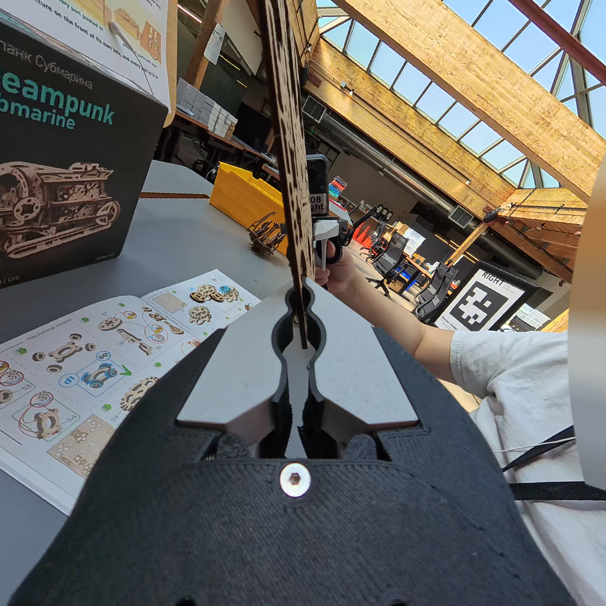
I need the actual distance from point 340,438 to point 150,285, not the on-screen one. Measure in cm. 29.3
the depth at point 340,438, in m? 0.074
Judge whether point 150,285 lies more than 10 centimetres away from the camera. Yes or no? Yes.
